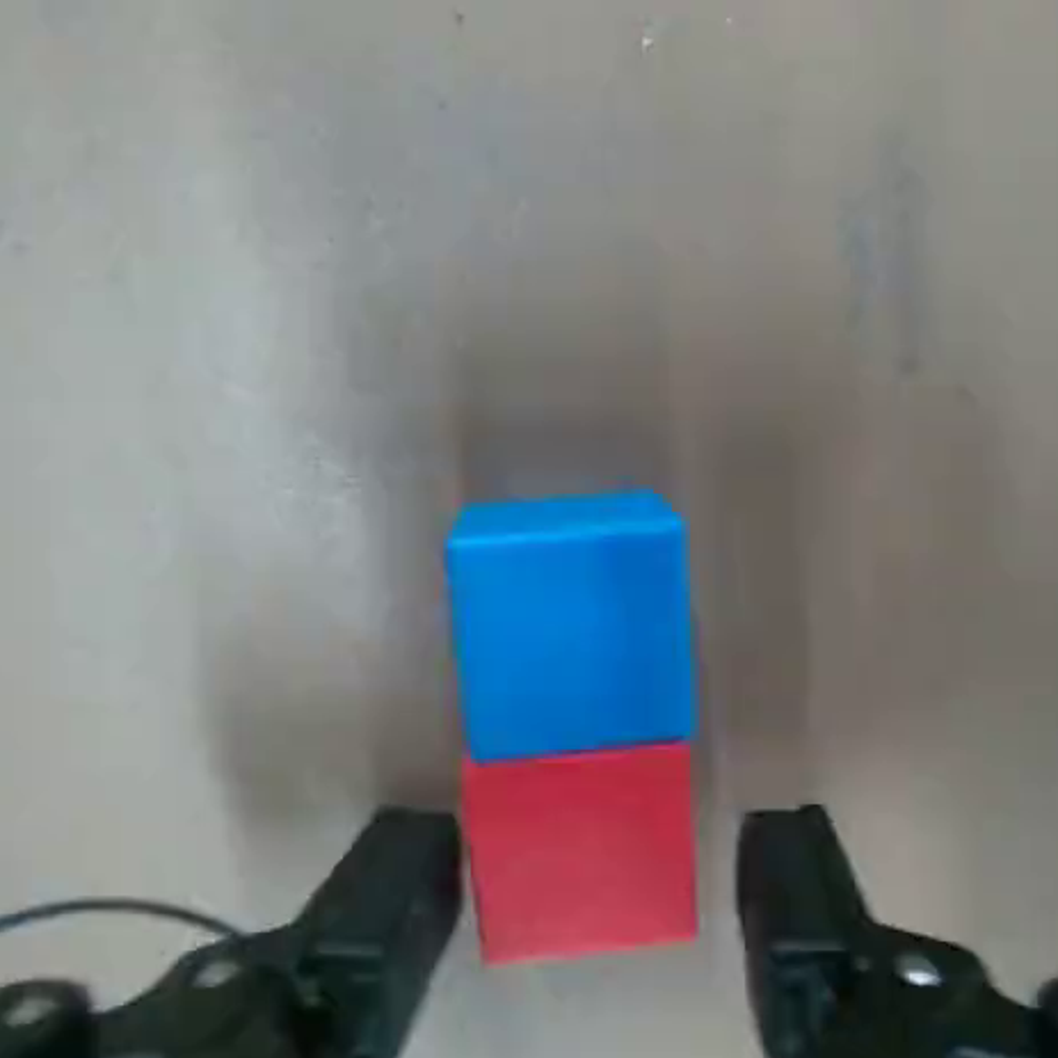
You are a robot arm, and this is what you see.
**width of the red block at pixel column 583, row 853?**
~35 millimeters.

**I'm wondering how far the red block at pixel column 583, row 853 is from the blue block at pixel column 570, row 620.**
~38 millimeters.

